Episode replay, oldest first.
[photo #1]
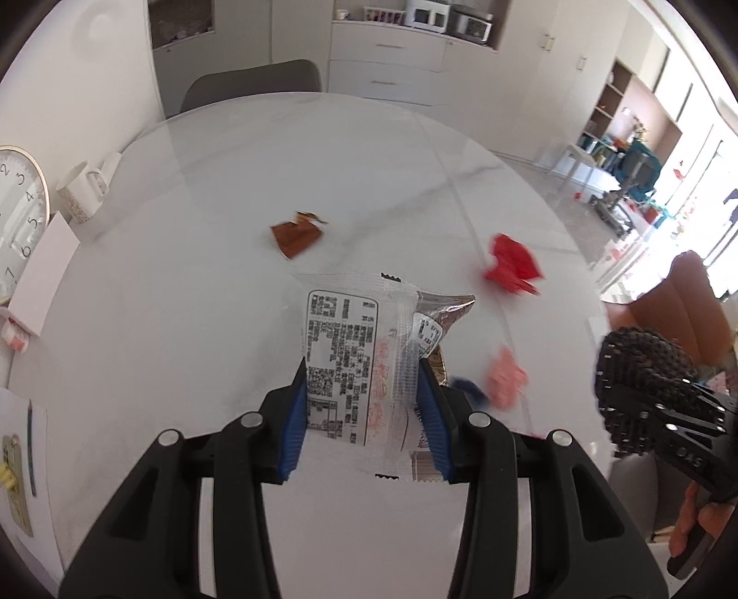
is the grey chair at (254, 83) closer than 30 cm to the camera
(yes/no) No.
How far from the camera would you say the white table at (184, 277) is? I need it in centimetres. About 29.7 cm from the camera.
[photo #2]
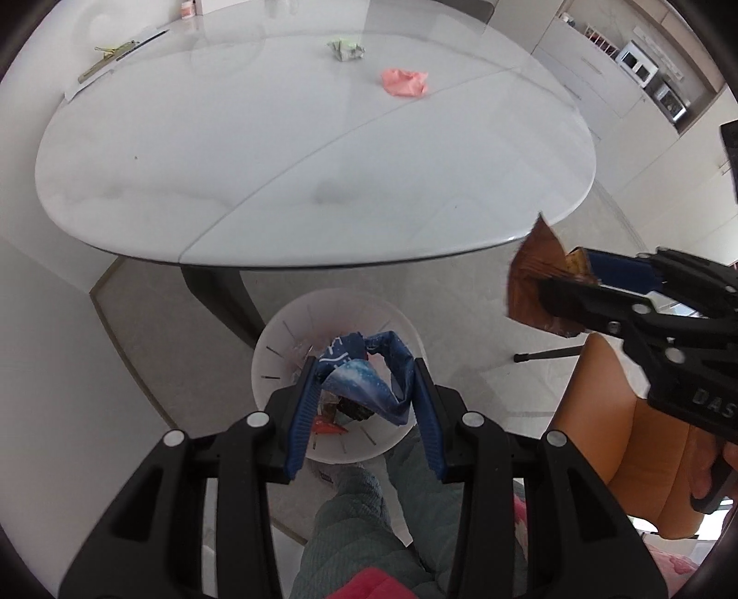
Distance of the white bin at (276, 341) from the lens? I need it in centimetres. The depth is 42.4 cm.
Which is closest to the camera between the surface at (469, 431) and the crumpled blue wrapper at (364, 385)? Going with the surface at (469, 431).
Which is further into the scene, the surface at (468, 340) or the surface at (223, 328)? The surface at (468, 340) is further.
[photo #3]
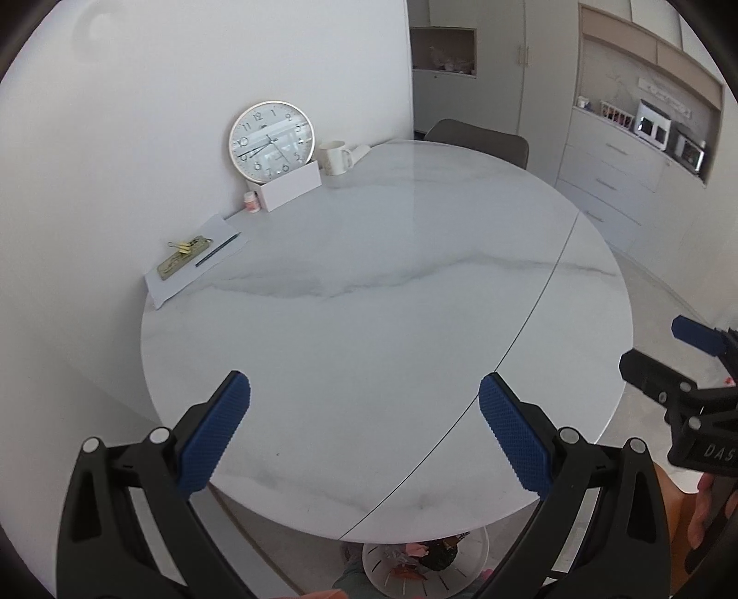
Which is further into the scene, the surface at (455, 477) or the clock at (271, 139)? That would be the clock at (271, 139).
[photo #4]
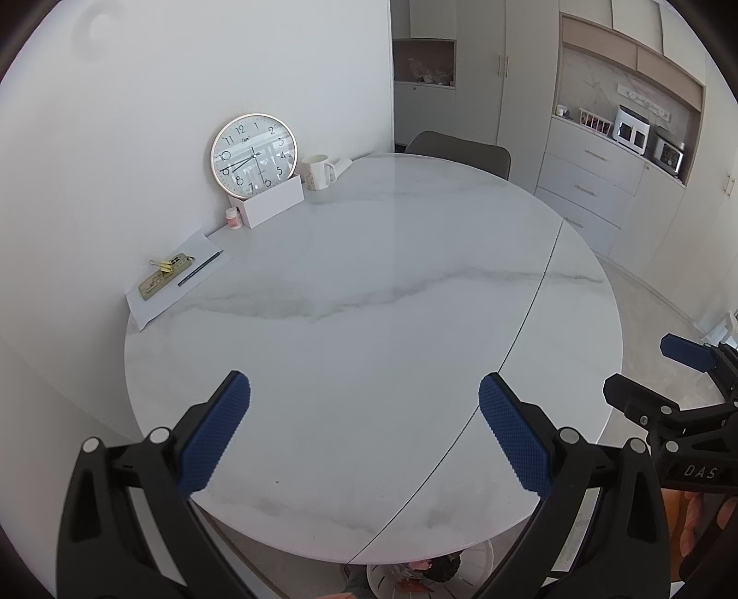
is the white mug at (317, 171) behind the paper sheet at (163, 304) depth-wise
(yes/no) Yes.
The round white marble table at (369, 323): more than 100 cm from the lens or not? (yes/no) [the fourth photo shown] No.
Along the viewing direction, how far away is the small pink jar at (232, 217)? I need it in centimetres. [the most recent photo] The depth is 69.6 cm.
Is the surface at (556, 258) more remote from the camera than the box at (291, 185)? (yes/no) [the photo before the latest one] No.
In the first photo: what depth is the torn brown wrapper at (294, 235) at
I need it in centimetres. It's about 33.3 cm away.
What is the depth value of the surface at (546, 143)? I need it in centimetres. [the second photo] I'd say 29.5 cm.
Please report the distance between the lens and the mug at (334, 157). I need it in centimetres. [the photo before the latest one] The camera is 79.4 cm from the mug at (334, 157).
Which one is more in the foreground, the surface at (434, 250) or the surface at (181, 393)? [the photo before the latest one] The surface at (181, 393), it seems.
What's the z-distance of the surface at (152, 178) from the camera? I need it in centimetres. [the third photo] I'd say 52.6 cm.
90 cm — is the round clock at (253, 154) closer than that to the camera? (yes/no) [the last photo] Yes.
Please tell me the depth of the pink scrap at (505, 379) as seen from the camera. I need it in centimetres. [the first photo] Depth: 25.4 cm.
